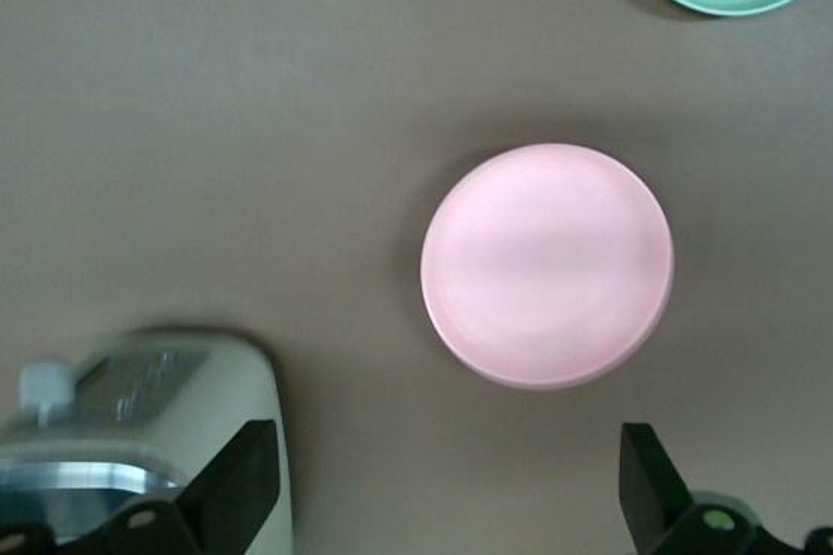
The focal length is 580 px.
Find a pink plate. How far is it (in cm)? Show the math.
Location: (547, 266)
Edges: (421, 267), (673, 267)
Apparent size = 673 − 421 = 252 px
Actual size ≈ 20.3 cm
Distance from the camera = focal length × actual size ÷ apparent size = 580 × 20.3 ÷ 252 = 46.7 cm
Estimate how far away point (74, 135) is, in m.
0.425
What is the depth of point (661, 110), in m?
0.466
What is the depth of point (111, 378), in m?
0.377
